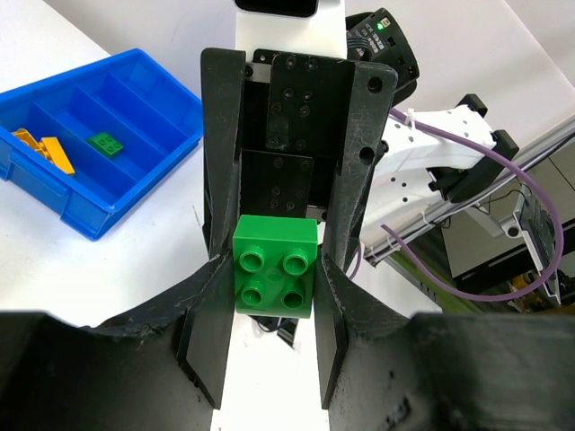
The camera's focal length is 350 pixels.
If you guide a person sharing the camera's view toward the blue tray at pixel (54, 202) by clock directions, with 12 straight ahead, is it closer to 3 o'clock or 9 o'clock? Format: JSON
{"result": "9 o'clock"}
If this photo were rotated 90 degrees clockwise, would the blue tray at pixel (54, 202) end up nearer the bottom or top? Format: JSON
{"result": "top"}
